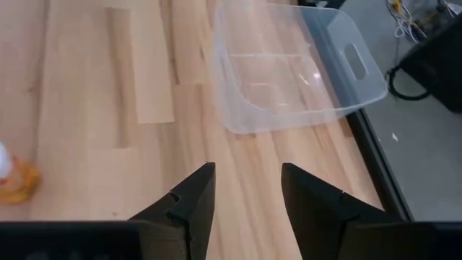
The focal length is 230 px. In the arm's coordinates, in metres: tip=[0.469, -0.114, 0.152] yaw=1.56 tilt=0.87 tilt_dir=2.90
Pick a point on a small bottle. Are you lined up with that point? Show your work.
Small bottle: at (19, 175)
Spot straight below the gripper: (200, 215)
Gap right in the picture ≈ -0.149 m
Gap up in the picture ≈ 0.018 m
Picture right, in the arm's axes = (cos(yaw), sin(yaw)) = (cos(1.56), sin(1.56)) = (0.011, 1.000)
Picture up, in the arm's axes = (-sin(yaw), cos(yaw)) = (-1.000, 0.011)
Move = gap right · picture right + gap up · picture up = -0.149 · (0.011, 1.000) + 0.018 · (-1.000, 0.011) = (-0.020, -0.149) m
Goal = tip + move = (0.469, -0.114) + (-0.020, -0.149) = (0.449, -0.263) m
Distance to move = √((-0.020)² + (-0.149)²) = 0.150 m
Lined up (within 0.02 m)? 0.150 ≥ 0.02, so no
